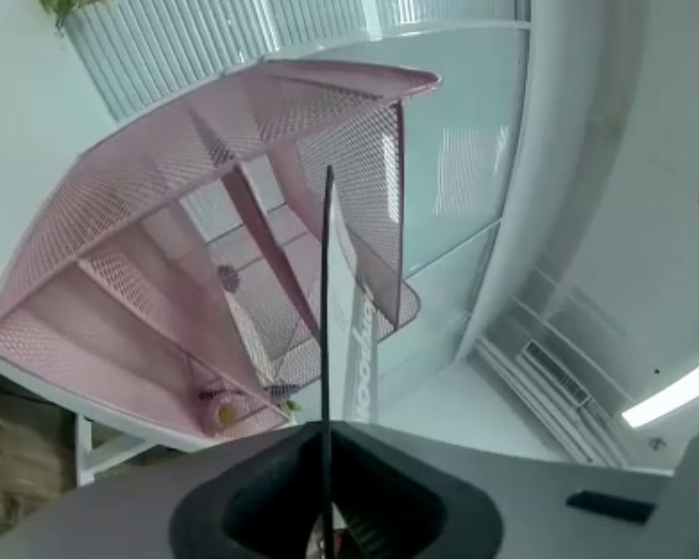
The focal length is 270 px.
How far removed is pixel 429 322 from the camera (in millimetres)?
1948

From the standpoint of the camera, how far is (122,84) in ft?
1.249

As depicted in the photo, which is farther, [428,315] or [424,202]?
[428,315]

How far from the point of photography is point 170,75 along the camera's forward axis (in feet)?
1.414

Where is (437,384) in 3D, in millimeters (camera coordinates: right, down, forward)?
(1021, 1205, 2948)

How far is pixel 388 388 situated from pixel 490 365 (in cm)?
142.4

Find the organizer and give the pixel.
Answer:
[156,270]

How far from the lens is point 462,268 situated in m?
1.719

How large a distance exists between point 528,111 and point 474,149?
0.420 meters

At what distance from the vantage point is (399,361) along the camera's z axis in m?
2.092

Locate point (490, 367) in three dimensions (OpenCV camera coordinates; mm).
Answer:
(1744, 1061, 3075)

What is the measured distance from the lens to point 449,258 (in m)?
1.543

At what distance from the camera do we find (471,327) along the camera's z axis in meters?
2.533

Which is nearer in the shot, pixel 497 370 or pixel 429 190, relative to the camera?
pixel 429 190

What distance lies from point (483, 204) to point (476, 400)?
93.50 inches

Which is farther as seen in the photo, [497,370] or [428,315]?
[497,370]

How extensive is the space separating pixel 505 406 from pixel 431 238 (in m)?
2.582

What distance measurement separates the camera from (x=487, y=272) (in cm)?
195.2
